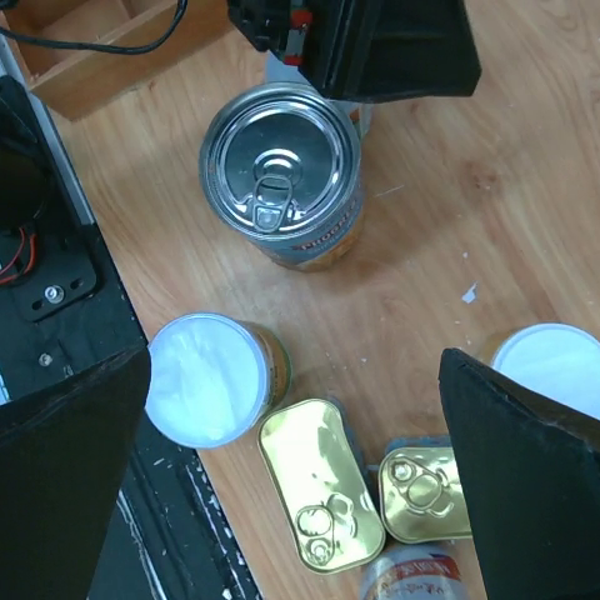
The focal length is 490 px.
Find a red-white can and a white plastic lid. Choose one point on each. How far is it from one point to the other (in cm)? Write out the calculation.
Red-white can: pixel (421, 571), depth ~ 24.7 cm
White plastic lid: pixel (208, 393), depth ~ 26.9 cm
Offset across the image ~ 14.4 cm
Depth offset = 26.9 - 24.7 = 2.2 cm
Straight-line distance = sqrt(offset across the image**2 + depth offset**2) = sqrt(14.4**2 + 2.2**2) = 14.6 cm
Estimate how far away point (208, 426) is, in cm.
26.7
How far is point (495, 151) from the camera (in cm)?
34.6
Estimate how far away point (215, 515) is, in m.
0.348
